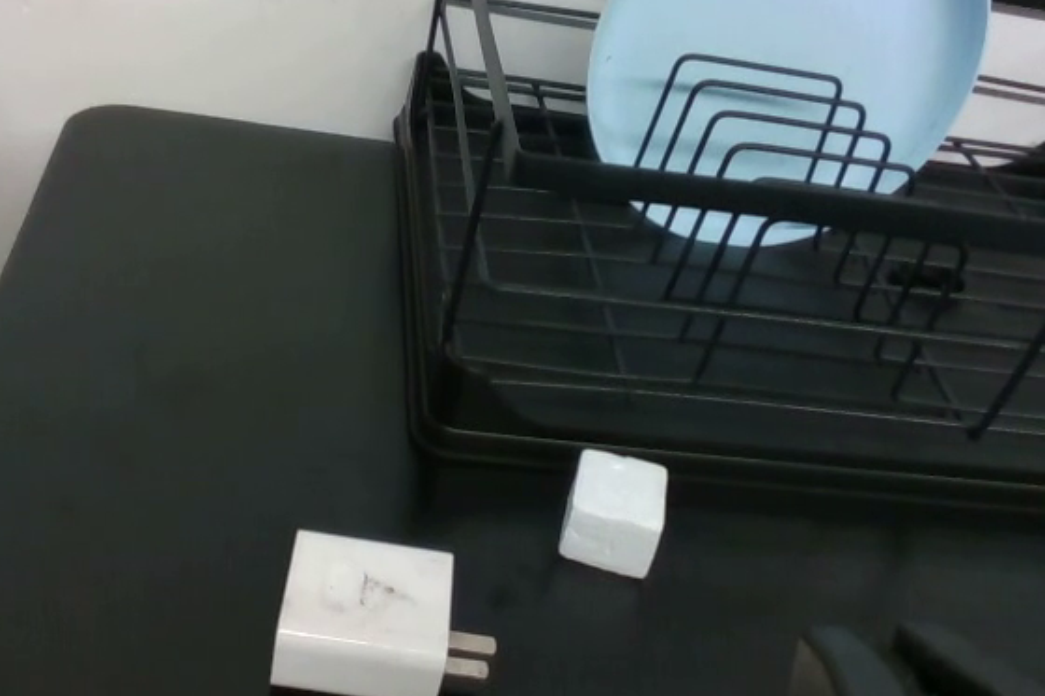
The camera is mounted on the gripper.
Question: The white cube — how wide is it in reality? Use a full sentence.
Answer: A grasp on the white cube requires a jaw opening of about 3.8 centimetres.

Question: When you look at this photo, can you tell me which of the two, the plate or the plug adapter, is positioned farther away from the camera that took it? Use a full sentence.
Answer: Of the plate and the plug adapter, the one sitting further away is the plate.

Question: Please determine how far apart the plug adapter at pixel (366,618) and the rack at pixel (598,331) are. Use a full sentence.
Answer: The rack lies at a distance from the plug adapter of about 22.3 centimetres.

